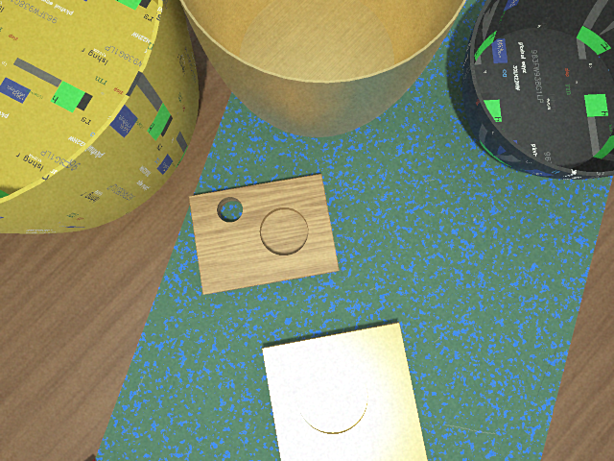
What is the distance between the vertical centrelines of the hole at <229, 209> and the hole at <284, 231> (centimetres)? 3.7
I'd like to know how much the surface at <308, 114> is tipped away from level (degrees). 87
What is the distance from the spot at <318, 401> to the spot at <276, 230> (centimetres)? 11.2
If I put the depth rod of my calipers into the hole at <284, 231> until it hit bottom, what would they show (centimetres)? 0.9
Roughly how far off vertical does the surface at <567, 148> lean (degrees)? 90
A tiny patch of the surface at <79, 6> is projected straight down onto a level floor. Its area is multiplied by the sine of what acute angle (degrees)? 90
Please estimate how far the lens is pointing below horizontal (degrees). 82
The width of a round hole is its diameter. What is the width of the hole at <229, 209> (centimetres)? 1.7
